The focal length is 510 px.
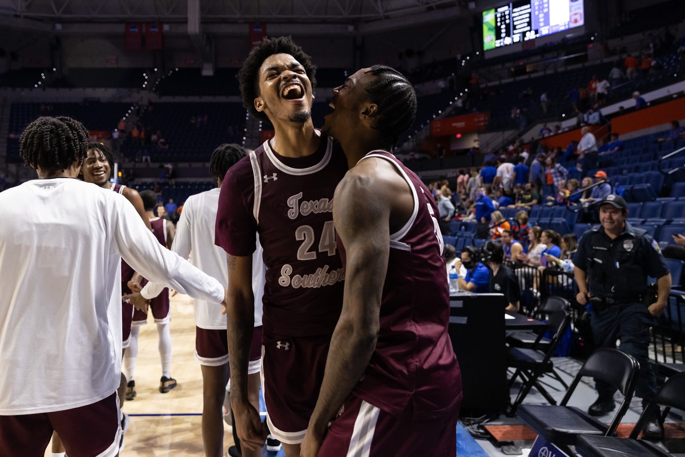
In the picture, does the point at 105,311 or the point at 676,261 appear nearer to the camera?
the point at 105,311

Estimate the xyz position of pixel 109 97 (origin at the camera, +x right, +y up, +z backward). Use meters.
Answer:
(-11.89, 6.68, -26.25)

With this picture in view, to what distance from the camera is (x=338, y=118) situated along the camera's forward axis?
5.05ft

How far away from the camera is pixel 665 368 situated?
365 centimetres

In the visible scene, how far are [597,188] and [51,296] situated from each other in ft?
28.5

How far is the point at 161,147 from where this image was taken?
2355 cm

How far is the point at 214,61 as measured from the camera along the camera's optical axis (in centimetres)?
2706

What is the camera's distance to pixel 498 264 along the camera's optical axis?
17.7 ft

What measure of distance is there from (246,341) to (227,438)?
6.72 feet

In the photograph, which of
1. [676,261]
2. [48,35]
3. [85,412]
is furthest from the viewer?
[48,35]

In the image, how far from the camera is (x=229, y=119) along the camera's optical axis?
2552cm

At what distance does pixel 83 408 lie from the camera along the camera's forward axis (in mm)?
1771

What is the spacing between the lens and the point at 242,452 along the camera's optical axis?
93.7 inches

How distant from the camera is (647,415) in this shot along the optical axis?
104 inches

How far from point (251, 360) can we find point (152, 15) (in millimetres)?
24751

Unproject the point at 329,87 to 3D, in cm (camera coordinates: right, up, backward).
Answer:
(-66, 725, -2652)

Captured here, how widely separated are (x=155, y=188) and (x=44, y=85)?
1044cm

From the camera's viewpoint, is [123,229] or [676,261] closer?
[123,229]

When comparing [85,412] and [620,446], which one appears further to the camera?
[620,446]

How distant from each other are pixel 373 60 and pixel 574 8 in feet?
35.1

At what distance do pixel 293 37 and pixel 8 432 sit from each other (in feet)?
81.9

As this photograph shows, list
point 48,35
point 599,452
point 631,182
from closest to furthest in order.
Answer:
point 599,452, point 631,182, point 48,35

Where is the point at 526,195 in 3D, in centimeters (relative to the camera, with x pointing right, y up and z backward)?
(397, 71, -1110)
